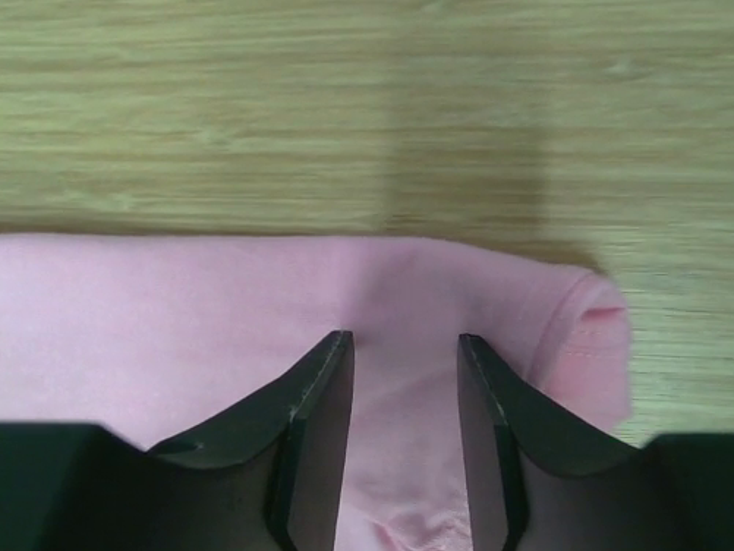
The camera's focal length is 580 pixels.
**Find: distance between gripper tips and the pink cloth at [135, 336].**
approx 85 millimeters

